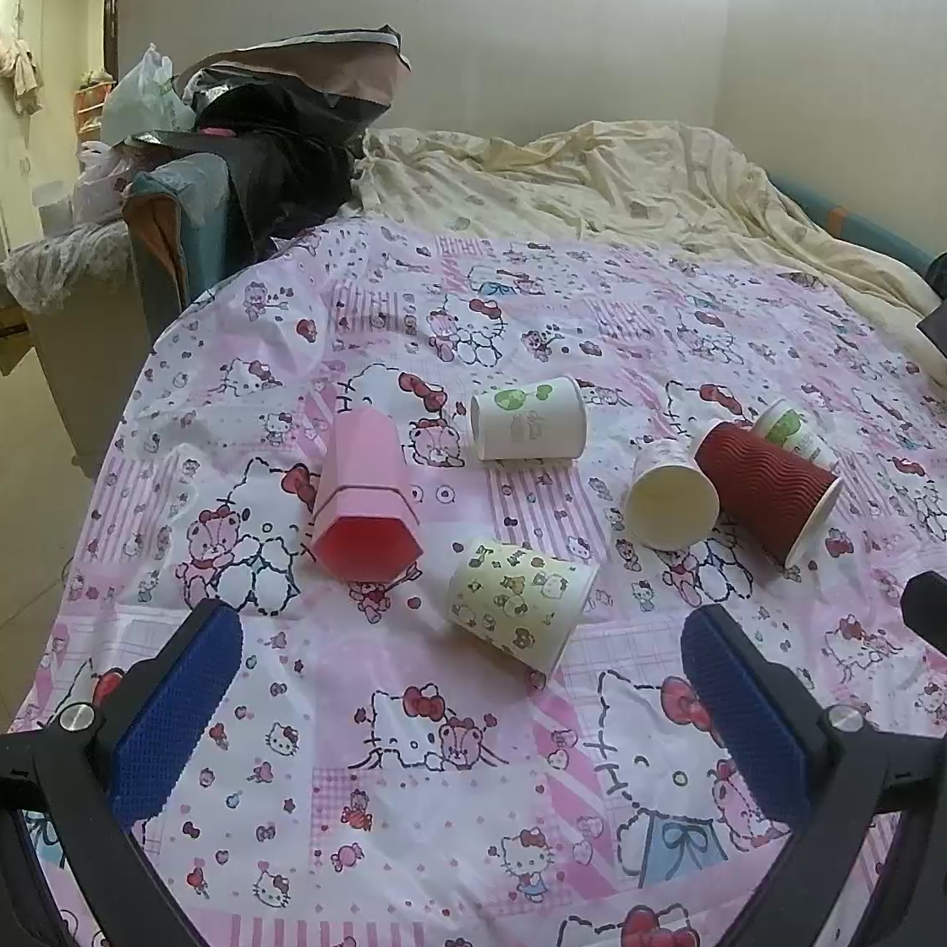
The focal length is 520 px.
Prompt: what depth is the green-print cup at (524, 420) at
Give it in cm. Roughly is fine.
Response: Approximately 39 cm.

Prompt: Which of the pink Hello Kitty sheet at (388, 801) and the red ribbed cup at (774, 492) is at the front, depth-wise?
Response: The pink Hello Kitty sheet is closer.

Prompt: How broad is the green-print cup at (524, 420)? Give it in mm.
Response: Probably around 57 mm.

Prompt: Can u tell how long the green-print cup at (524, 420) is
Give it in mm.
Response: My estimate is 89 mm.

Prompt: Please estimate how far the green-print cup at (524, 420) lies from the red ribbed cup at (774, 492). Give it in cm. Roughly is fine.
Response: 20 cm or so.

